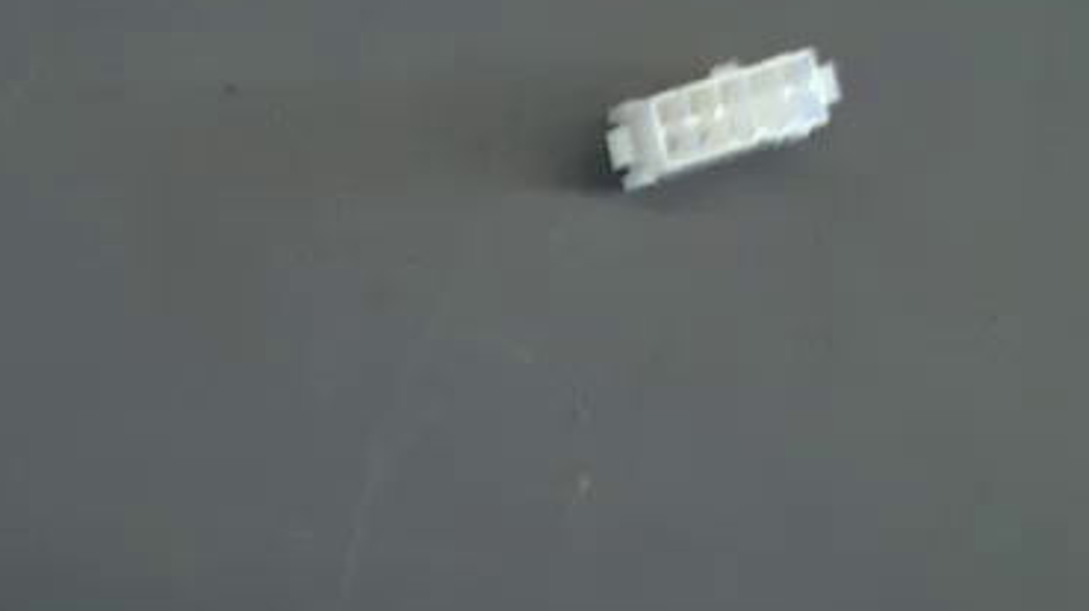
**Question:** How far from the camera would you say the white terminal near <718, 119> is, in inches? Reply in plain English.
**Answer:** The camera is separated from the white terminal near <718, 119> by 9.4 inches.

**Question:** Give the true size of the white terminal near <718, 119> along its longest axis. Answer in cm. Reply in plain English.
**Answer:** The estimated length of the white terminal near <718, 119> is 3.1 centimetres.

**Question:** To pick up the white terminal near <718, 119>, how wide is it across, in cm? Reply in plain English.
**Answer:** The breadth of the white terminal near <718, 119> is about 1.1 centimetres.

